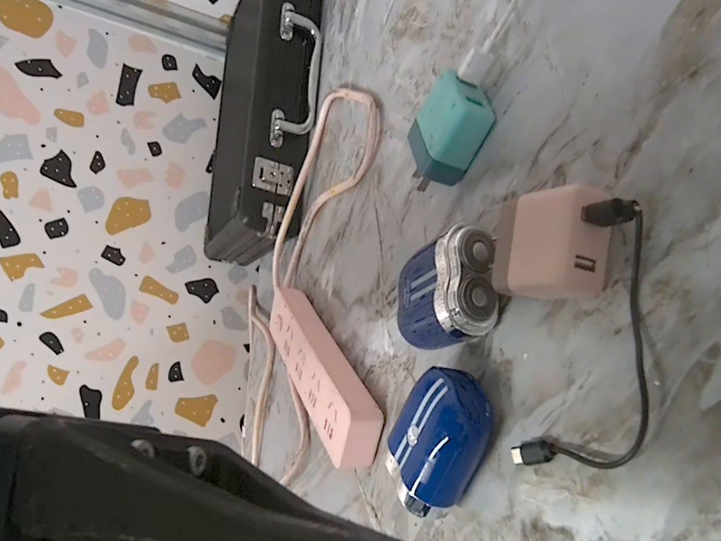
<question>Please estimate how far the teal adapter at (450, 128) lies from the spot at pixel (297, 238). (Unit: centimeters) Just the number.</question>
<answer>32.8</answer>
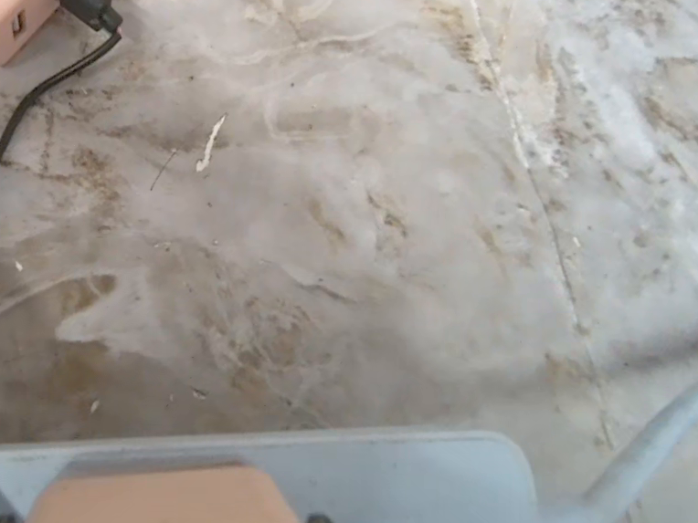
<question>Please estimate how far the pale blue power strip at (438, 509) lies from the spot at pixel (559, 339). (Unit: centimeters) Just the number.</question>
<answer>9.7</answer>
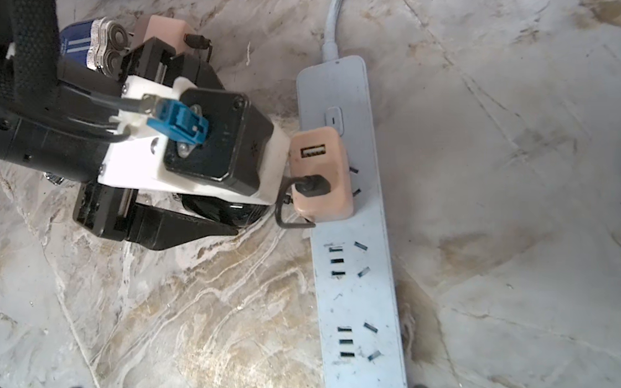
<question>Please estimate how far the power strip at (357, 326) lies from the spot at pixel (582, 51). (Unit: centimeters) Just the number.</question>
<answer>18.8</answer>
